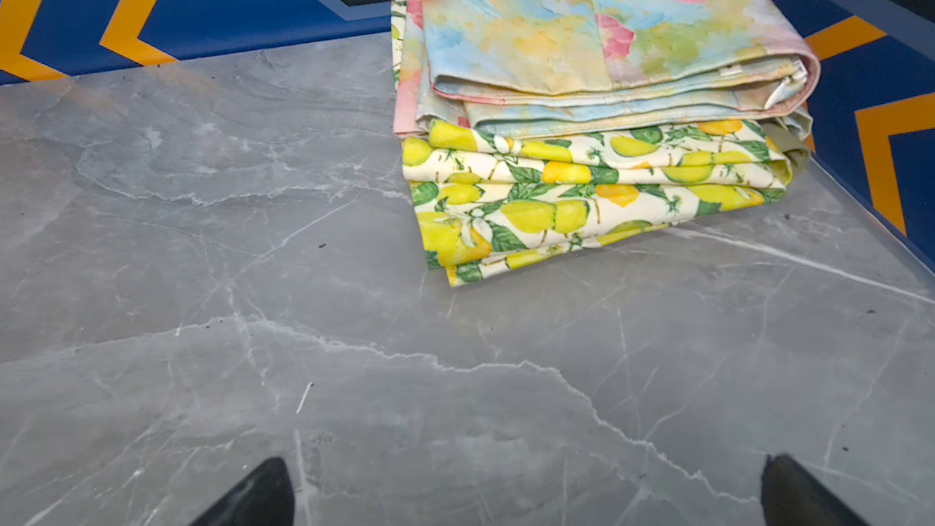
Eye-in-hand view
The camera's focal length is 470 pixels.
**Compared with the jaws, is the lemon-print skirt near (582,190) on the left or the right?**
Right.

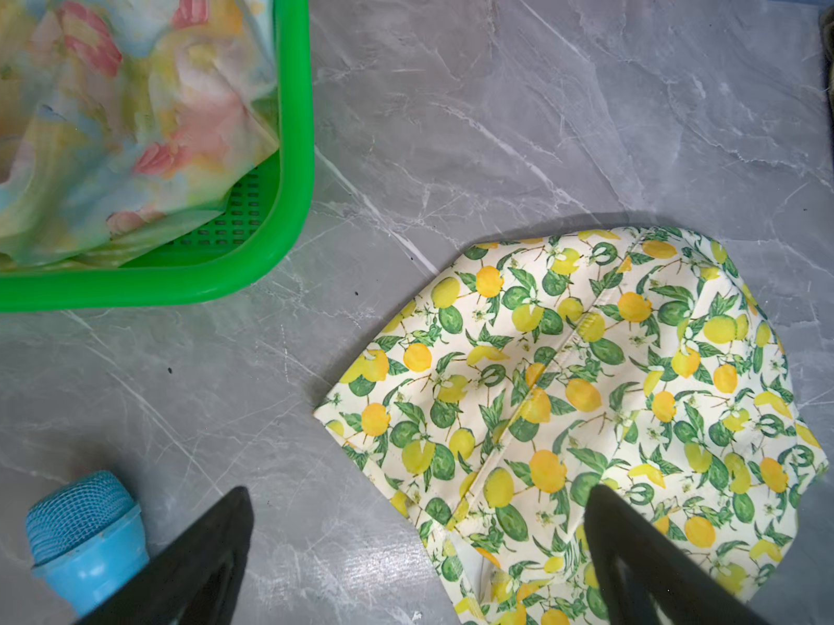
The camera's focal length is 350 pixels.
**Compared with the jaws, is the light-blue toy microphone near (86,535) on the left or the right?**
Left.

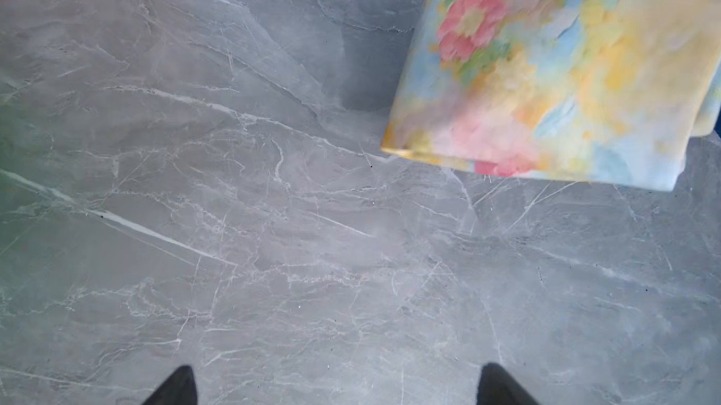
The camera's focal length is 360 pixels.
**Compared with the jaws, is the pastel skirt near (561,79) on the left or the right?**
Right.

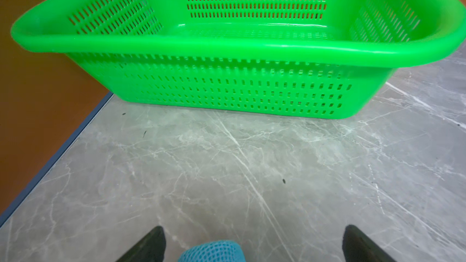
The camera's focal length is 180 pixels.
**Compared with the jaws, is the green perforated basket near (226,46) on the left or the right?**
Left.

